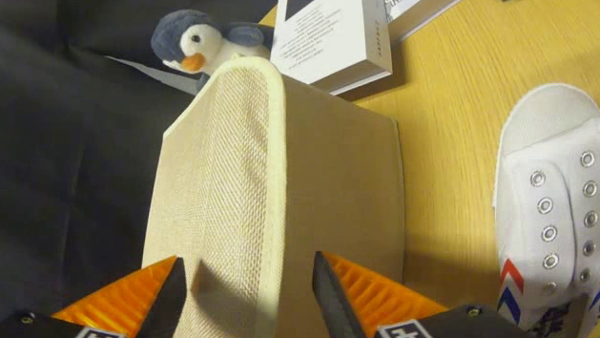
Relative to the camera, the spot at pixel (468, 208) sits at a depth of 21.8 cm.
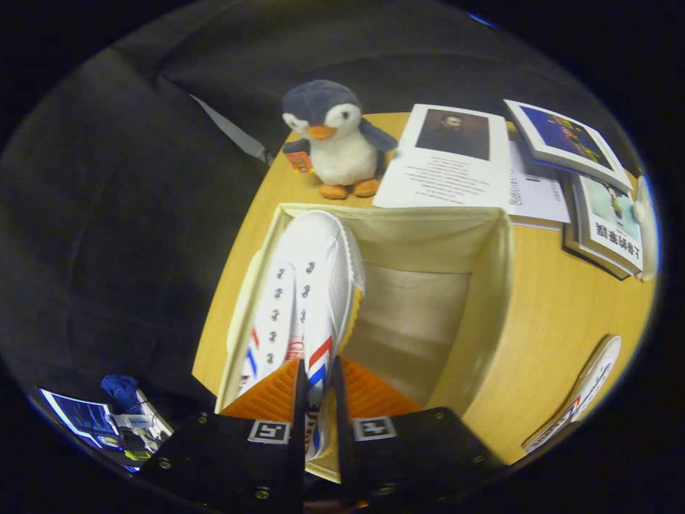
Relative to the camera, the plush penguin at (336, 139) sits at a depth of 28.9 cm.
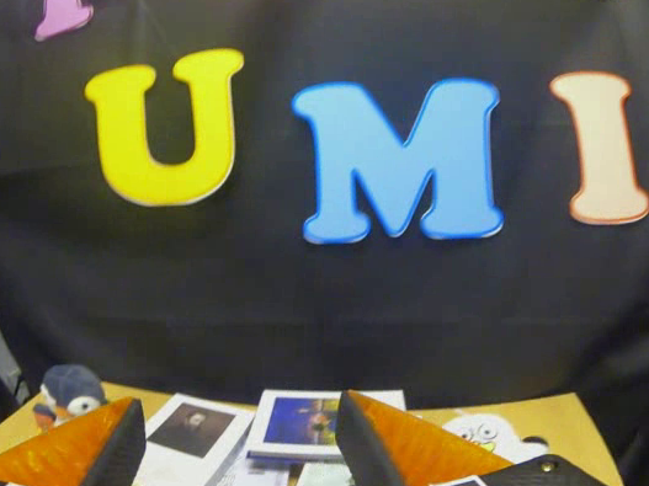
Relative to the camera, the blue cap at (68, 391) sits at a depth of 47.6 cm.
